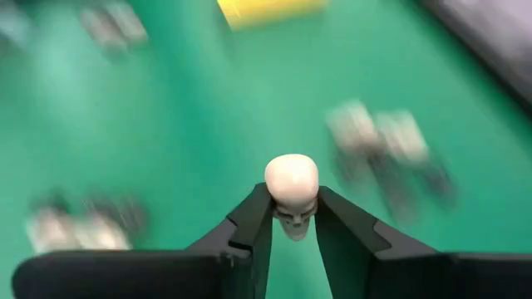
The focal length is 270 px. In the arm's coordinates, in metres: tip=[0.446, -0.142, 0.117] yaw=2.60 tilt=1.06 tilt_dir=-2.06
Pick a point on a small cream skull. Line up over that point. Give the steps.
Small cream skull: at (292, 187)
Going straight down, the gripper lands at: (295, 196)
Error right in the image ≈ -0.001 m
Error up in the image ≈ -0.008 m, ignoring height (the point only appears above the landing spot because of the viewpoint)
Image right, in the arm's axes = (cos(yaw), sin(yaw)) = (cos(2.60), sin(2.60)) = (-0.857, 0.516)
Image up, in the arm's axes = (-sin(yaw), cos(yaw)) = (-0.516, -0.857)
Move = error right · image right + error up · image up = -0.001 · (-0.857, 0.516) + (-0.008) · (-0.516, -0.857) = (0.005, 0.006) m
Goal = tip + move = (0.446, -0.142) + (0.005, 0.006) = (0.451, -0.136) m
Distance to move = √(0.005² + 0.006²) = 0.008 m
Lined up to begin with (within 0.02 m)? 0.008 < 0.02, so yes
